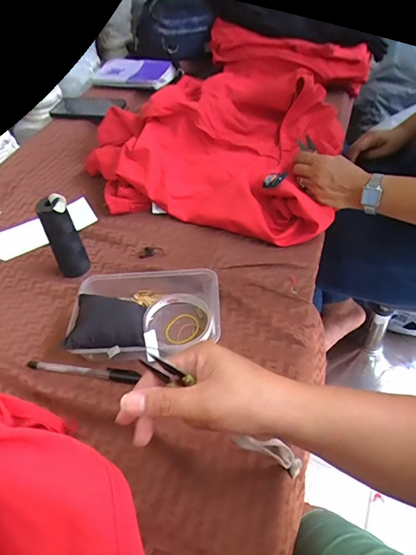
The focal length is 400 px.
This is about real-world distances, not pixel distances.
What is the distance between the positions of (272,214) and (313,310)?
0.186 meters

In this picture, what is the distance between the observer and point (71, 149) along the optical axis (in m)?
0.821

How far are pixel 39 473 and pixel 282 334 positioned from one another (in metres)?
0.306

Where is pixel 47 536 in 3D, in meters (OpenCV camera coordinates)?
(-0.093, 0.151, 0.234)

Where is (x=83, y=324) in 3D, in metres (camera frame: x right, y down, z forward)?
(-0.138, 0.051, 0.443)

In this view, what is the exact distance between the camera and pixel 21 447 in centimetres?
23.8

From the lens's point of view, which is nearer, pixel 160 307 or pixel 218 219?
pixel 160 307

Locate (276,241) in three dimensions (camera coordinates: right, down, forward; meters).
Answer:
(0.099, -0.052, 0.582)

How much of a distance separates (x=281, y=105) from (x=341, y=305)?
1.549ft

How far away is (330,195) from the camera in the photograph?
0.647 metres

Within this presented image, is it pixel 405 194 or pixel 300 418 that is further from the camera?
pixel 405 194

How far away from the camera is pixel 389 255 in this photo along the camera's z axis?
0.660 metres

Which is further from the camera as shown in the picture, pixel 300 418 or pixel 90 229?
pixel 90 229

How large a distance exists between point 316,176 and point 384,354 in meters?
0.718

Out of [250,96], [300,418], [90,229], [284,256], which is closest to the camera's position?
[300,418]

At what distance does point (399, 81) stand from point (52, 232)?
1276 millimetres

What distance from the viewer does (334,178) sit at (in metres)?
0.627

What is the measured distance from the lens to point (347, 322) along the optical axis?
982 mm

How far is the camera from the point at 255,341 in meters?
0.467

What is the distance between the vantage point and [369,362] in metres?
1.106

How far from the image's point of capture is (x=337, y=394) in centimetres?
28.8

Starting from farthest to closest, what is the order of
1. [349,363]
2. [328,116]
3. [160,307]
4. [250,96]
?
[349,363]
[250,96]
[328,116]
[160,307]

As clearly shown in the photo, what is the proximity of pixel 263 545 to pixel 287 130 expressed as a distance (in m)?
0.693
